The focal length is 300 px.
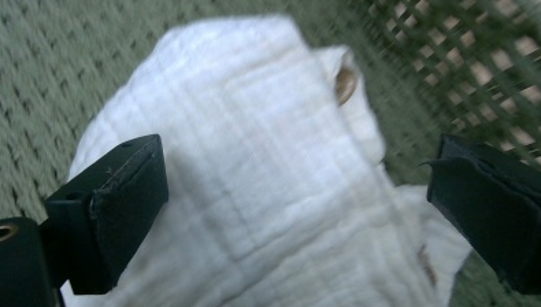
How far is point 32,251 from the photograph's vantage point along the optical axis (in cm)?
5.5

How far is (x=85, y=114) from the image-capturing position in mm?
151

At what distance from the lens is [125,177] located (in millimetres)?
73

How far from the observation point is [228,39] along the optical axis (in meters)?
0.11

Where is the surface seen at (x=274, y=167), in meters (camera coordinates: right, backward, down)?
(0.001, -0.102, 0.005)

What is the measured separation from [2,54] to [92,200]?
158mm

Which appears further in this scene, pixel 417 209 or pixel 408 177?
pixel 408 177

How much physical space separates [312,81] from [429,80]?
66 mm

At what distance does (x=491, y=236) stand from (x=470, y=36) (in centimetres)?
7.6

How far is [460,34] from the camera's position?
11.0 centimetres

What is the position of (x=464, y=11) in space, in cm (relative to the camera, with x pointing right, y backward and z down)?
(6.9, -10.3, -5.0)

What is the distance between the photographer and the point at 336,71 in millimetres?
120

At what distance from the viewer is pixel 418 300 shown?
10.5 cm

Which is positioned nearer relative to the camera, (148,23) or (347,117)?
(347,117)

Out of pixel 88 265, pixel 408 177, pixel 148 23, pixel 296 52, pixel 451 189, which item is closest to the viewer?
pixel 88 265

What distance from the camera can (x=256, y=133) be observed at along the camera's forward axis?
0.341 feet

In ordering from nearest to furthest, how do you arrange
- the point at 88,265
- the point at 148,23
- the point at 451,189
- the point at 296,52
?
1. the point at 88,265
2. the point at 451,189
3. the point at 296,52
4. the point at 148,23

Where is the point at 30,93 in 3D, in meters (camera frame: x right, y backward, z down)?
(-0.124, -0.155, -0.031)

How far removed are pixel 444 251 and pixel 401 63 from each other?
0.09m

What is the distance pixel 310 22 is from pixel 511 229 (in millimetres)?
131

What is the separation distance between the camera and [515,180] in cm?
6.4

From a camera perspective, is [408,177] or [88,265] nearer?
[88,265]

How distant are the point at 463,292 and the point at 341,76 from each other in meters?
0.11
